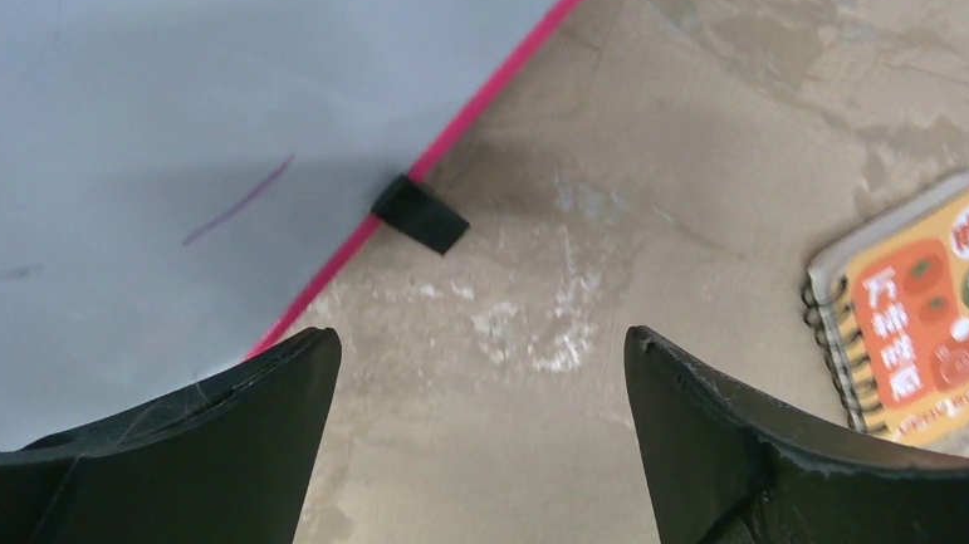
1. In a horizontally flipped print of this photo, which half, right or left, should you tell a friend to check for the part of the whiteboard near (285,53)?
right
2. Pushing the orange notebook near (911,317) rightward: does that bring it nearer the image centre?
no
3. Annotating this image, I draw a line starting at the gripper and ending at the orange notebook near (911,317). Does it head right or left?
right
